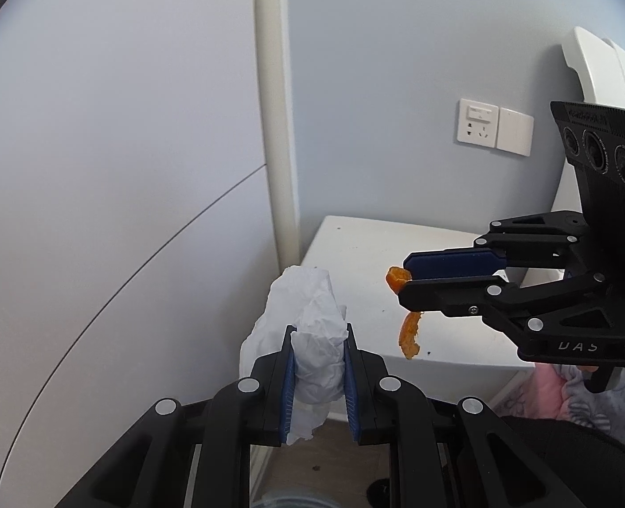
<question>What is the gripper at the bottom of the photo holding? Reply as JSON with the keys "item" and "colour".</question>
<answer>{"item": "crumpled tissue", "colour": "white"}</answer>
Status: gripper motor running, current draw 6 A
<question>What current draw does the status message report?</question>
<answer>6 A</answer>
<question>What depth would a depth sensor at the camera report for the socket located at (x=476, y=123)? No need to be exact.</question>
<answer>Around 39cm.</answer>
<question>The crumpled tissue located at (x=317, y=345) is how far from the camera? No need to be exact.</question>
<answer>It's roughly 10cm from the lens.</answer>
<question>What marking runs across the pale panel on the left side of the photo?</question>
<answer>A thin, dark curved line runs across the panel.</answer>
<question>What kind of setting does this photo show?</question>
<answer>An indoor room corner</answer>
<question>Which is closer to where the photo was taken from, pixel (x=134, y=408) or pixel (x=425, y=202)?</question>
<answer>Should be pixel (x=134, y=408).</answer>
